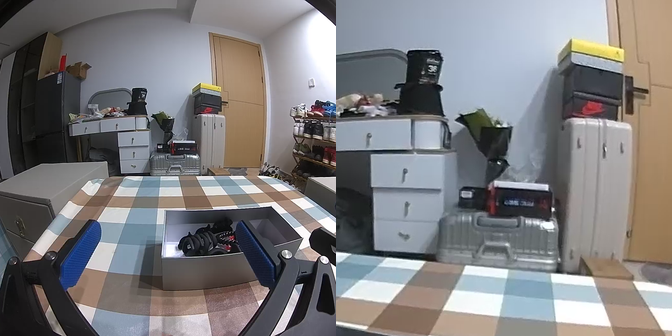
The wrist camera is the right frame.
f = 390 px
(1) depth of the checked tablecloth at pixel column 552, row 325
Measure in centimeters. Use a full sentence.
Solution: The checked tablecloth at pixel column 552, row 325 lies at roughly 39.4 cm from the camera.
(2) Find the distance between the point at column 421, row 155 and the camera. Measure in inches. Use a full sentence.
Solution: In this image, the depth of the point at column 421, row 155 is roughly 67.6 in.
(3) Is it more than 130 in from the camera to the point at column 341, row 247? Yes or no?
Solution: No.
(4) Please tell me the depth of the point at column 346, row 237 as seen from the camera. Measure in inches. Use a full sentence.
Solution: From where the picture was taken, the point at column 346, row 237 is about 72.4 in away.
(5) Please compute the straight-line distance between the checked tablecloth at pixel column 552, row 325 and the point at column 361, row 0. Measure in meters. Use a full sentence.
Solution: In the real scene, the checked tablecloth at pixel column 552, row 325 and the point at column 361, row 0 are separated by 2.275 m, point to point.
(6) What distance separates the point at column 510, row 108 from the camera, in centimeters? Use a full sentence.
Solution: Relative to the camera, the point at column 510, row 108 sits at a depth of 214.4 cm.
